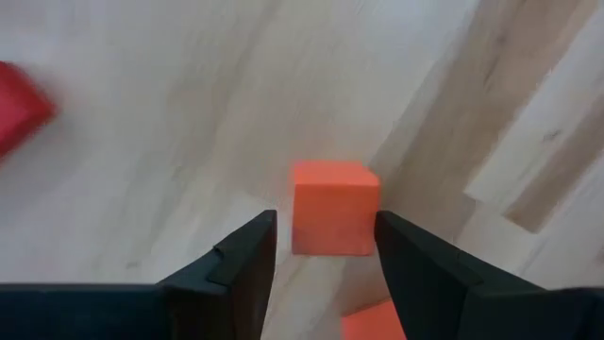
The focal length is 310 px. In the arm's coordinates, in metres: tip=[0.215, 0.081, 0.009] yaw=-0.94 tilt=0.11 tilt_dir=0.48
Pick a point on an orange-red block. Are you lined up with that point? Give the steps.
Orange-red block: at (332, 208)
Going straight down, the gripper lands at: (332, 226)
Offset right in the image ≈ -0.001 m
Offset up in the image ≈ 0.009 m
Image right, in the arm's axes = (cos(yaw), sin(yaw)) = (cos(-0.94), sin(-0.94)) = (0.590, -0.808)
Image up, in the arm's axes = (-sin(yaw), cos(yaw)) = (0.808, 0.590)
Move = offset right * image right + offset up * image up = -0.001 * (0.590, -0.808) + 0.009 * (0.808, 0.590) = (0.007, 0.006) m
Goal = tip + move = (0.215, 0.081) + (0.007, 0.006) = (0.222, 0.087) m
Length of the move = sqrt(0.007^2 + 0.006^2) = 0.009 m
Lined up (within 0.02 m)? 0.009 < 0.02, so yes
